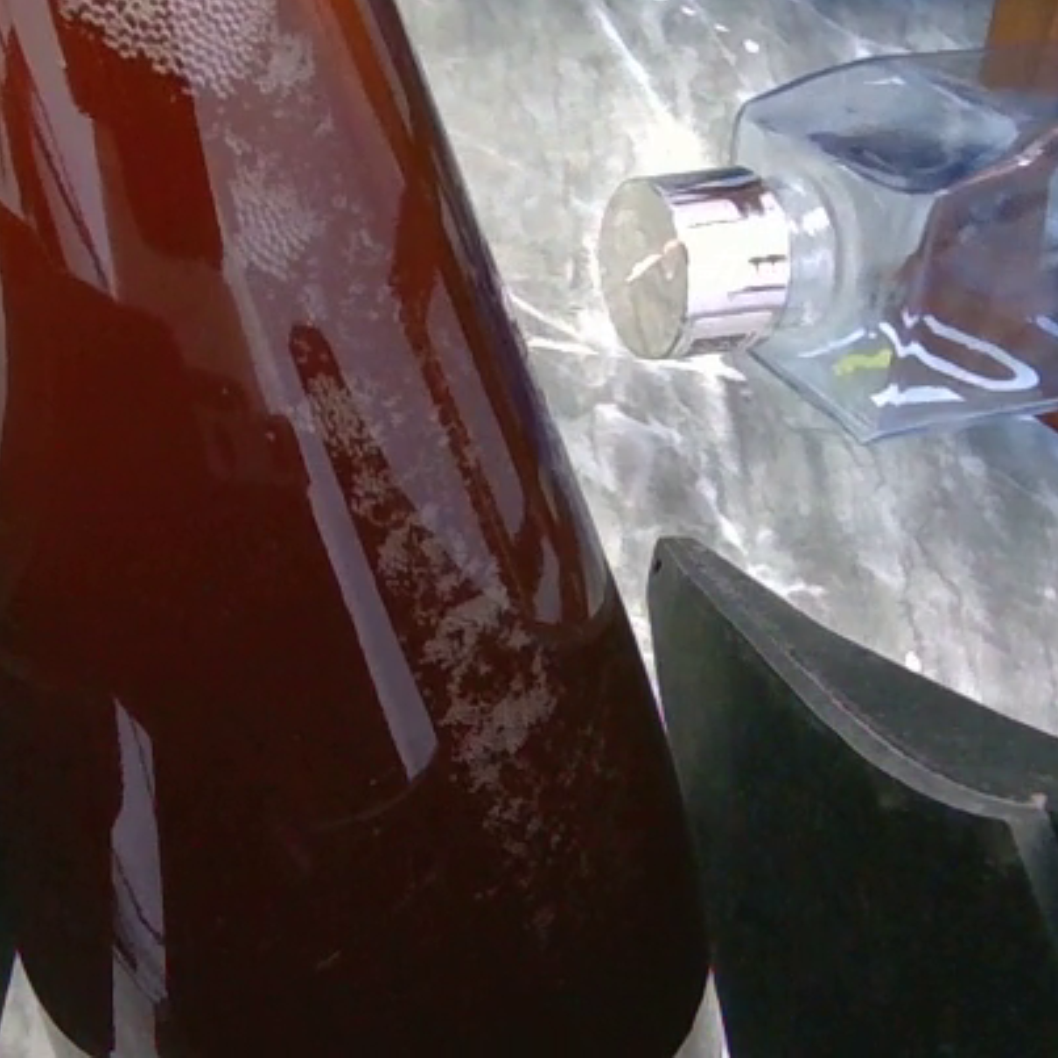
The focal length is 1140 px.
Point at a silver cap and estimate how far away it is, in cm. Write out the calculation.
Pixel: (697, 229)
Opposite edges: (602, 274), (788, 253)
Span in pixels = √((788 - 602)² + (274 - 253)²) = 187 px
True span ≈ 3.4 cm
Distance = focal length × true span / span in pixels = 1140 × 3.4 / 187 = 20.7 cm
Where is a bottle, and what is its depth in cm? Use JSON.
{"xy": [318, 754], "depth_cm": 8.0}
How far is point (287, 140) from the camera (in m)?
0.073
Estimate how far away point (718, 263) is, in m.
0.197
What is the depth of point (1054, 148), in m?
0.193
